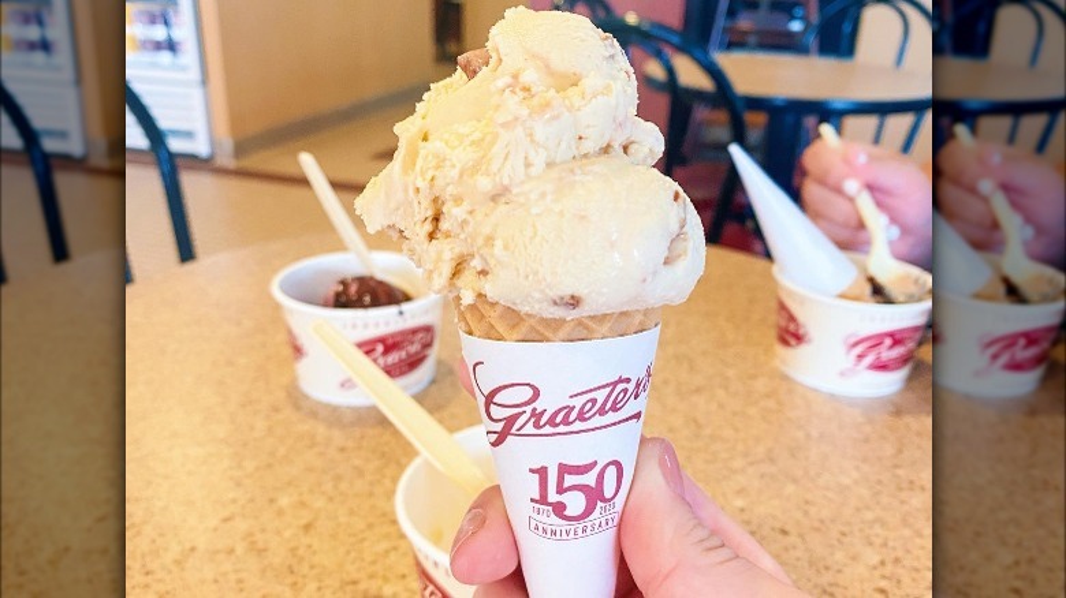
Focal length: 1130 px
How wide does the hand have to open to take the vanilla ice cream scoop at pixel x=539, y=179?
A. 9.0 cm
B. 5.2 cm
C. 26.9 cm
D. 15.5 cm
A

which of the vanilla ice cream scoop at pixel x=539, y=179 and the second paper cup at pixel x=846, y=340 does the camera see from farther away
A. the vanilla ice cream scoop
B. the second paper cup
B

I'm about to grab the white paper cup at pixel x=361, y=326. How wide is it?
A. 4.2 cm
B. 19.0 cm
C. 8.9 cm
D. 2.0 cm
C

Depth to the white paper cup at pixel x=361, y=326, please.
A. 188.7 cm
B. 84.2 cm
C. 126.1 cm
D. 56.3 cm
D

